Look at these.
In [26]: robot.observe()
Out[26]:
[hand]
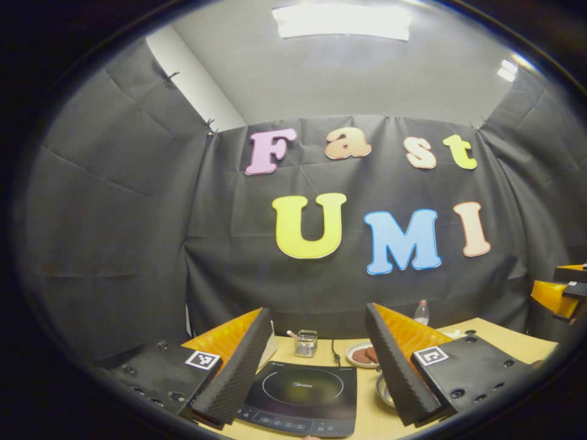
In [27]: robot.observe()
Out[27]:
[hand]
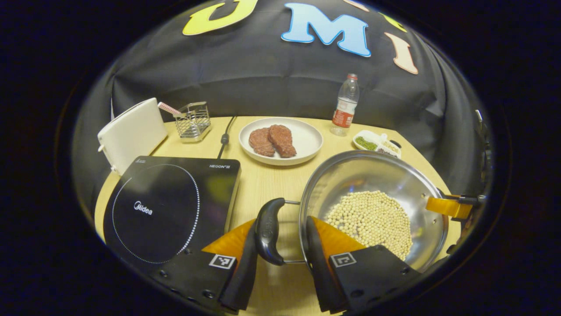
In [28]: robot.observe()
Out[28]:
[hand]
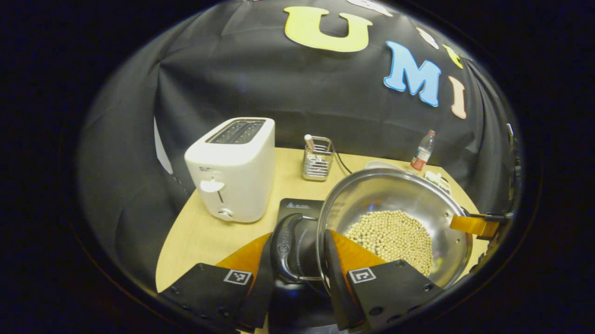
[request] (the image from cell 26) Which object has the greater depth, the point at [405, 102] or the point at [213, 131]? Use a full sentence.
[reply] Comparing how far the point at [405, 102] and the point at [213, 131] are from the camera, the farther is the point at [405, 102].
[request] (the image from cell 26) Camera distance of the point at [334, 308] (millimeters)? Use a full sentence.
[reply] The range from the camera to the point at [334, 308] is 799 millimeters.
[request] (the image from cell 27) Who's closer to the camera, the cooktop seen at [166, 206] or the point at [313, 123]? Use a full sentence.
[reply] Out of the cooktop seen at [166, 206] and the point at [313, 123], closest to the camera is the cooktop seen at [166, 206].
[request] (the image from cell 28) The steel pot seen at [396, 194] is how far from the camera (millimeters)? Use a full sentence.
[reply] Relative to the camera, the steel pot seen at [396, 194] sits at a depth of 231 millimeters.
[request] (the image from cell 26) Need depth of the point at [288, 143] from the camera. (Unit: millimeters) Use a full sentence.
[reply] The distance between the lens and the point at [288, 143] is 1143 millimeters.
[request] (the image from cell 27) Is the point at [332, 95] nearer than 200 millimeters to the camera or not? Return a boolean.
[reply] False
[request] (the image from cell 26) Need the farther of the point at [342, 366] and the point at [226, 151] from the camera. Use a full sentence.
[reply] Comparing the point at [342, 366] with the point at [226, 151], the object at greater depth is the point at [226, 151].
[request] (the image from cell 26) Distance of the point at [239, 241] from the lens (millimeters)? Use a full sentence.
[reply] The range from the camera to the point at [239, 241] is 972 millimeters.
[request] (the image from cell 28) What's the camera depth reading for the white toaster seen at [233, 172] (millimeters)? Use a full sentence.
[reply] The depth of the white toaster seen at [233, 172] is 196 millimeters.
